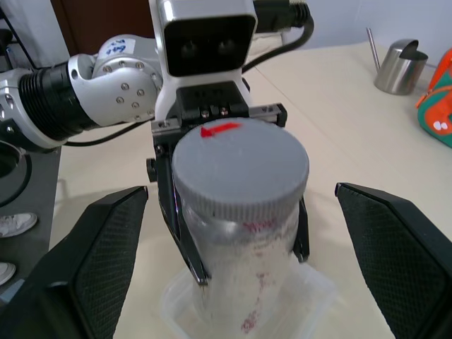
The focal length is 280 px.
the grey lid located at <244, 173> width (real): 5 centimeters.
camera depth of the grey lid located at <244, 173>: 9 centimeters.
